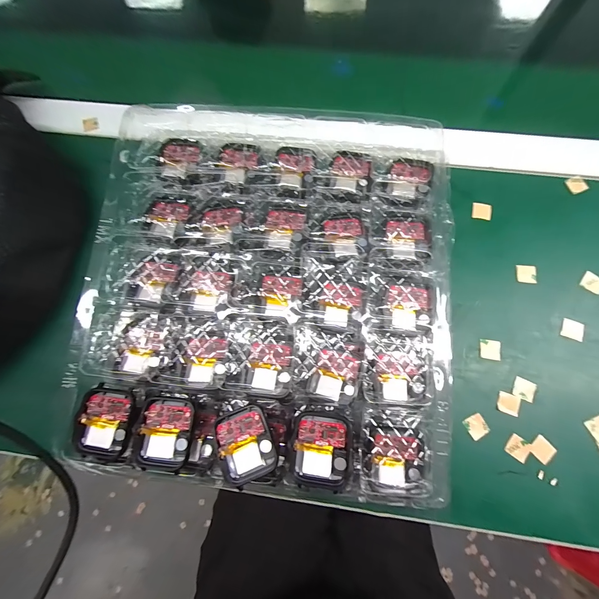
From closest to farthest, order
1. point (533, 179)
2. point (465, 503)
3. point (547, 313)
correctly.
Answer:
point (465, 503) → point (547, 313) → point (533, 179)

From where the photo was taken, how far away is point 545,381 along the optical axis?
21.6 centimetres

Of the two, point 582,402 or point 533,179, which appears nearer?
point 582,402

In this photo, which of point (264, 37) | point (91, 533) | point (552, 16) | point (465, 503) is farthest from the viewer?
point (264, 37)

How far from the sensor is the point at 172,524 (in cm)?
84.3

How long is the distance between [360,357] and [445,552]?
95.9cm

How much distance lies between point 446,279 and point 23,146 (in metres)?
0.378

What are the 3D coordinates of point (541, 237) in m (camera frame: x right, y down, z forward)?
(0.216, -0.055, 0.247)

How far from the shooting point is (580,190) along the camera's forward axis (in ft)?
0.830

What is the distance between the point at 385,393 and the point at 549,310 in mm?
161

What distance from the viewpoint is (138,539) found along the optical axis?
806mm

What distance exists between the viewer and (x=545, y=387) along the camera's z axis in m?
0.216

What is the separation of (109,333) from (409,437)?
0.228 metres

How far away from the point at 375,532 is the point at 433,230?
335 mm

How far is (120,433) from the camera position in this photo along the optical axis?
7.38 inches

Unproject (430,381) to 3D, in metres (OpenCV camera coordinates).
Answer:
(0.094, 0.059, 0.198)

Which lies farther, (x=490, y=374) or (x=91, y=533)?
(x=91, y=533)

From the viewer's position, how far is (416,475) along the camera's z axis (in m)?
0.190

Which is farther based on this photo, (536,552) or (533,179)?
(536,552)

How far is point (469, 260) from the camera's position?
0.241m

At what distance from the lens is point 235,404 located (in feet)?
0.637

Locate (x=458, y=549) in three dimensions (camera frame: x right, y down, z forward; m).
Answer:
(0.450, 0.708, 0.782)

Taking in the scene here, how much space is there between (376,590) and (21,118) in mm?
576
